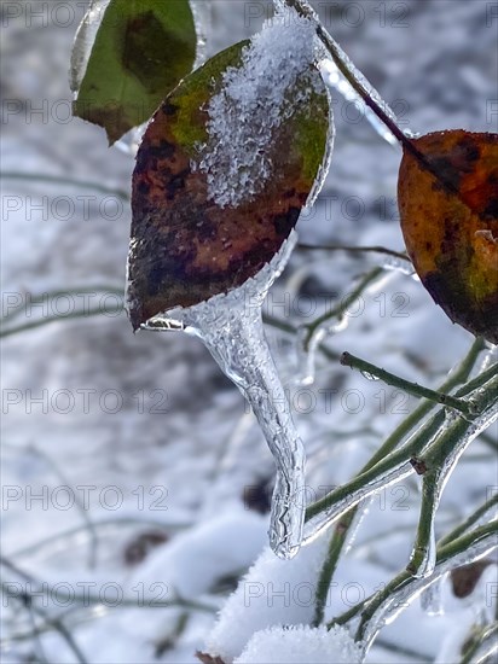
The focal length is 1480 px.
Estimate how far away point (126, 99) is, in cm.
21.0
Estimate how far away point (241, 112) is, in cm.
18.1
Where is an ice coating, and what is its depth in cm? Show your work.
Pixel: (258, 385)
Edges: (229, 293), (296, 552)
Span in the image = √((296 - 229)² + (552 - 293)²) = 268 px
Actual span ≈ 3.5 cm
Distance from the camera = focal length × actual span / span in the image = 1480 × 3.5 / 268 = 19.3 cm
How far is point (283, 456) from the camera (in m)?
0.195
